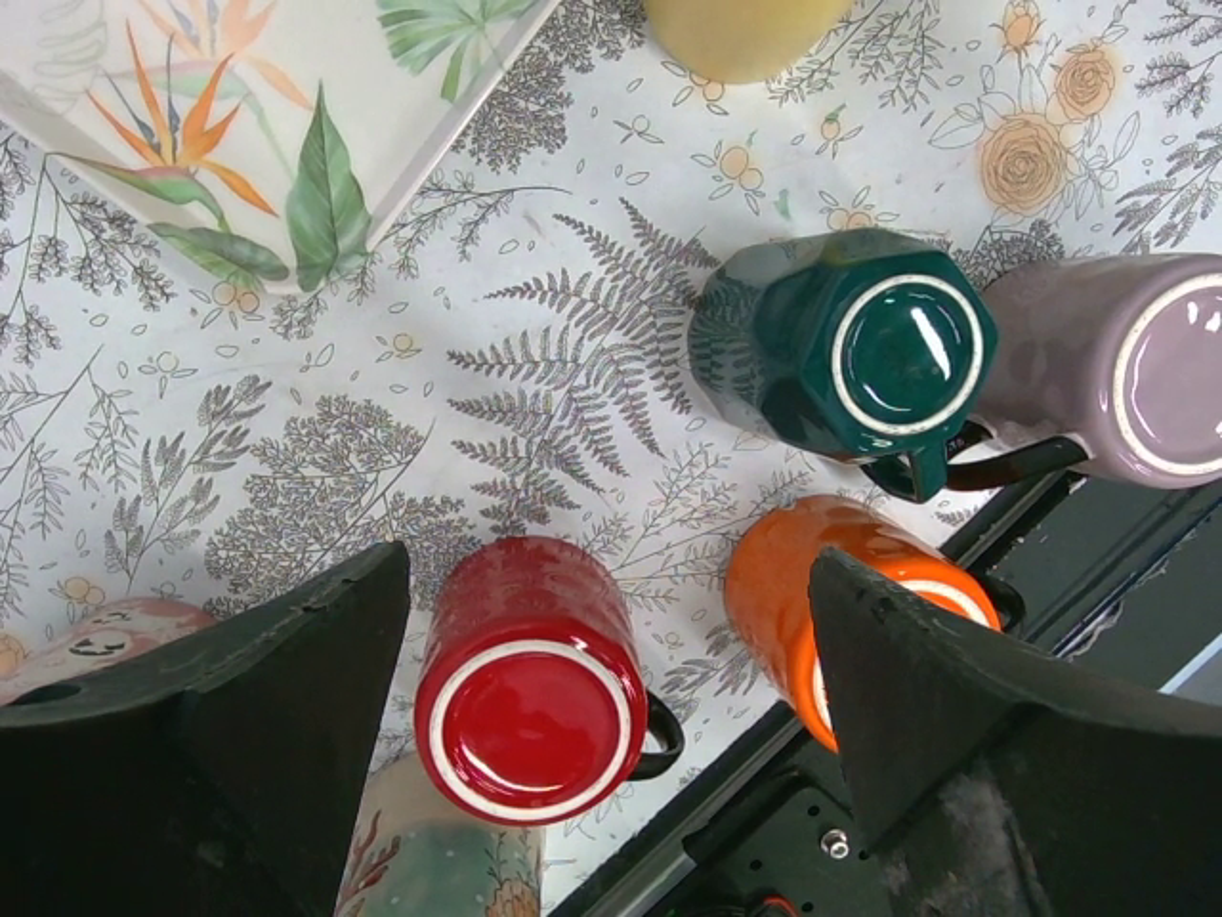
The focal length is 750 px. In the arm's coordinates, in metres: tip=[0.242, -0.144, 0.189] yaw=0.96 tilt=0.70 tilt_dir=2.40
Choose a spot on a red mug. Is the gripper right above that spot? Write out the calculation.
Red mug: pixel (531, 702)
Going straight down, the gripper lands at: (563, 440)
Offset right in the picture ≈ -0.015 m
Offset up in the picture ≈ -0.079 m
Picture right, in the arm's axes = (cos(yaw), sin(yaw)) = (cos(0.96), sin(0.96)) = (0.574, 0.819)
Picture up, in the arm's axes = (-sin(yaw), cos(yaw)) = (-0.819, 0.574)
Move = offset right · picture right + offset up · picture up = -0.015 · (0.574, 0.819) + (-0.079) · (-0.819, 0.574) = (0.056, -0.058) m
New position = tip + move = (0.242, -0.144) + (0.056, -0.058) = (0.298, -0.202) m
Distance to move = √(0.056² + (-0.058)²) = 0.081 m
Lined up (within 0.02 m)? 0.081 ≥ 0.02, so no
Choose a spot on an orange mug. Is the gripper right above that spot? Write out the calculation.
Orange mug: pixel (772, 575)
Going straight down, the gripper lands at: (563, 440)
Offset right in the picture ≈ 0.082 m
Offset up in the picture ≈ -0.050 m
Picture right, in the arm's axes = (cos(yaw), sin(yaw)) = (cos(0.96), sin(0.96)) = (0.574, 0.819)
Picture up, in the arm's axes = (-sin(yaw), cos(yaw)) = (-0.819, 0.574)
Move = offset right · picture right + offset up · picture up = 0.082 · (0.574, 0.819) + (-0.050) · (-0.819, 0.574) = (0.088, 0.038) m
New position = tip + move = (0.242, -0.144) + (0.088, 0.038) = (0.330, -0.106) m
Distance to move = √(0.088² + 0.038²) = 0.096 m
Lined up (within 0.02 m)? 0.096 ≥ 0.02, so no
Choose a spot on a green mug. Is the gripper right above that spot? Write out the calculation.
Green mug: pixel (841, 344)
Going straight down, the gripper lands at: (563, 440)
Offset right in the picture ≈ 0.074 m
Offset up in the picture ≈ 0.043 m
Picture right, in the arm's axes = (cos(yaw), sin(yaw)) = (cos(0.96), sin(0.96)) = (0.574, 0.819)
Picture up, in the arm's axes = (-sin(yaw), cos(yaw)) = (-0.819, 0.574)
Move = offset right · picture right + offset up · picture up = 0.074 · (0.574, 0.819) + 0.043 · (-0.819, 0.574) = (0.007, 0.085) m
New position = tip + move = (0.242, -0.144) + (0.007, 0.085) = (0.249, -0.059) m
Distance to move = √(0.007² + 0.085²) = 0.085 m
Lined up (within 0.02 m)? 0.085 ≥ 0.02, so no
